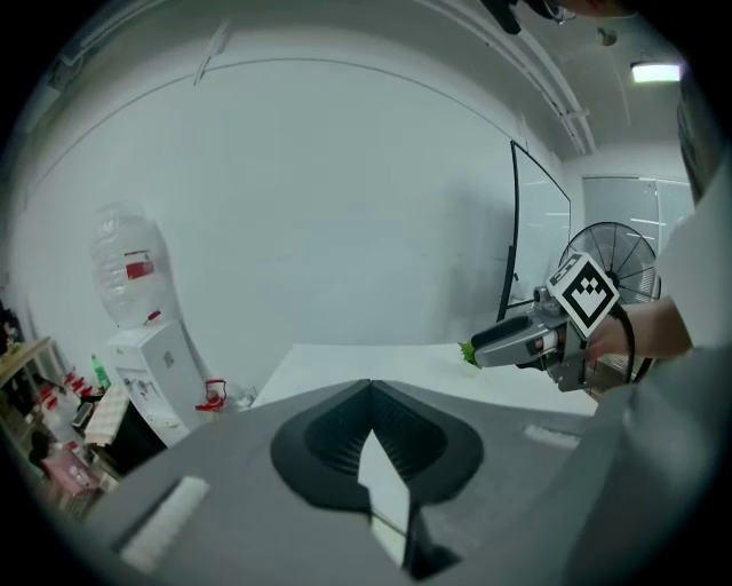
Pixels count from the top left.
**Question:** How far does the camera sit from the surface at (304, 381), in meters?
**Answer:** 0.406

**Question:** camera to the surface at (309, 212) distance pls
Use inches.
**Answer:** 25.2

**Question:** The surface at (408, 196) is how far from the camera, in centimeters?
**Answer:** 74.5

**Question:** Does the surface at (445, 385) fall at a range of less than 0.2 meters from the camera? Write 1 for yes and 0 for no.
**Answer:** 0

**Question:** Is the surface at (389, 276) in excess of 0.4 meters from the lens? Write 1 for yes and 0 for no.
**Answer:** 1

